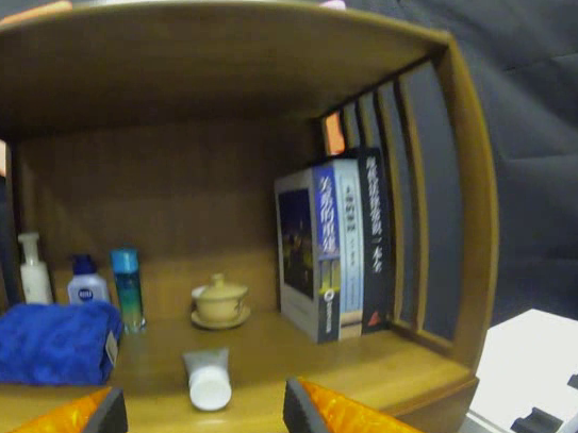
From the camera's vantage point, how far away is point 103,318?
38.7cm

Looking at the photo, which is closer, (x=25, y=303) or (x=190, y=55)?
(x=190, y=55)

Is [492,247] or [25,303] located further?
[25,303]

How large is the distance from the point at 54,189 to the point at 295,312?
0.468 m

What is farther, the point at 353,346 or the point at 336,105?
the point at 336,105

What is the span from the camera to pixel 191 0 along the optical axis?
0.722 ft

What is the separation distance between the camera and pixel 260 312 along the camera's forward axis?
59.3 centimetres

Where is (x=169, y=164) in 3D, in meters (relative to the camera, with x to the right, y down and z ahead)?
(-0.200, -0.106, 0.568)

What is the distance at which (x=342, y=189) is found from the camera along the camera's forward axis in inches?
17.55

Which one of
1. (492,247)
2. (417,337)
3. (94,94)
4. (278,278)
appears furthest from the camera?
(278,278)

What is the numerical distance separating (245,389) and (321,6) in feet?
1.408

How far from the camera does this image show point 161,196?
0.563 m

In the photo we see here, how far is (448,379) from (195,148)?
546mm

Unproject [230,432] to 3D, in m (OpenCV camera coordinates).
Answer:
(-0.038, 0.208, 0.239)

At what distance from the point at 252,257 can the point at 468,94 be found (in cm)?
46.4

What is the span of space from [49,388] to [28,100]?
1.326ft

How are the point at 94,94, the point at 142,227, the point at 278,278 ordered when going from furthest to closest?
the point at 278,278 > the point at 142,227 > the point at 94,94

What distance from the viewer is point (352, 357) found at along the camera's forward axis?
38.6 centimetres

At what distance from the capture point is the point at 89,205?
521mm

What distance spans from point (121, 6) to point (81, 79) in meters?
0.151

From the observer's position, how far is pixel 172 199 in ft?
1.869

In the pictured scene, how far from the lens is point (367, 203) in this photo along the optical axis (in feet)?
1.499

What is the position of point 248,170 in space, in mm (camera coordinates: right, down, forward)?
(-69, -94, 613)
